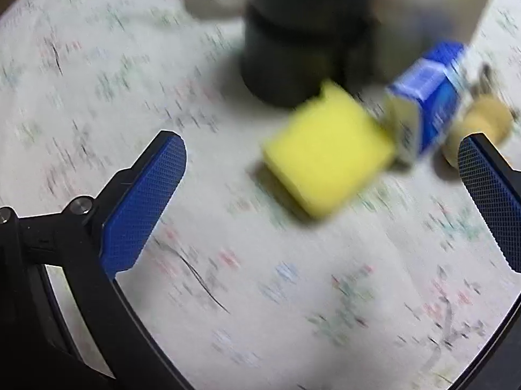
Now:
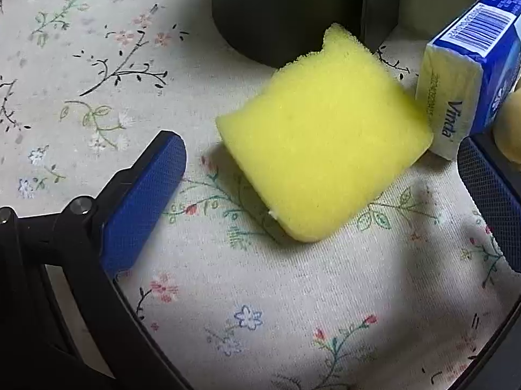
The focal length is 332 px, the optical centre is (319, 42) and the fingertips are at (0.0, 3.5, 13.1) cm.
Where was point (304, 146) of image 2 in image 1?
[316, 160]
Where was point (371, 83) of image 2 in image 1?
[354, 117]
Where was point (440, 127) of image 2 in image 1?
[401, 142]
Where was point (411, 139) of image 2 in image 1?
[382, 151]
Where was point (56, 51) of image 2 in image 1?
[123, 105]
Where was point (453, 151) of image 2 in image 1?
[412, 158]
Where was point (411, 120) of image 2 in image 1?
[382, 139]
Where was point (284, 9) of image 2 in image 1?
[296, 74]
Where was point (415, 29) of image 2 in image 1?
[383, 76]
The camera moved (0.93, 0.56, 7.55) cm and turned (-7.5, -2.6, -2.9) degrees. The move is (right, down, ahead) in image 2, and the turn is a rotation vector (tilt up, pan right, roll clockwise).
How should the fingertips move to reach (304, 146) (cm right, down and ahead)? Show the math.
Match in image 1: (316, 160)
Lens distortion: too large to triangulate
Depth ≈ 10.5 cm
Right of the camera = (x - centre x) × depth / focal length = (304 - 319) × 10.5 / 332 = -0.5 cm
Down from the camera = (y - centre y) × depth / focal length = (146 - 42) × 10.5 / 332 = 3.3 cm
From the fingertips = (right, down, depth) - fingertips = (-0.5, 3.3, 10.5) - (0.0, 3.5, 13.1) = (-0.5, -0.2, -2.6) cm
Would closing now pinch that exact spot? yes
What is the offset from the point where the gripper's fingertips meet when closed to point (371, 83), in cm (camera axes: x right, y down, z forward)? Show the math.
Match in image 1: (354, 117)
Lens distortion: small
Corrected for the turn = (354, 117) rotated by (7.5, 2.6, 2.9) degrees = (366, 75)
Parallax in y = 75 - 83 = -8 px, too small to triangulate
Depth ≈ 12.2 cm
Right of the camera = (x - centre x) × depth / focal length = (371 - 319) × 12.2 / 332 = 1.9 cm
Down from the camera = (y - centre y) × depth / focal length = (83 - 42) × 12.2 / 332 = 1.5 cm
From the fingertips = (right, down, depth) - fingertips = (1.9, 1.5, 12.2) - (0.0, 3.5, 13.1) = (1.9, -2.0, -0.9) cm
Would closing now pinch that exact spot? no
